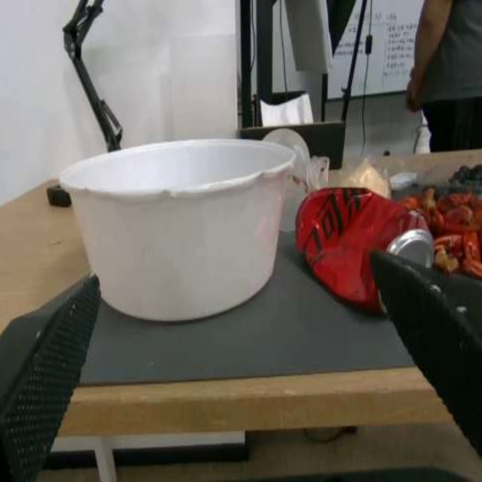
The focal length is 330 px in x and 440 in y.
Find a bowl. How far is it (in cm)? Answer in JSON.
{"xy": [179, 216], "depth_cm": 24.6}
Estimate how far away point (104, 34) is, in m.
0.767
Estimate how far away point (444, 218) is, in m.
0.382
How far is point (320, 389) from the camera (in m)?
0.224
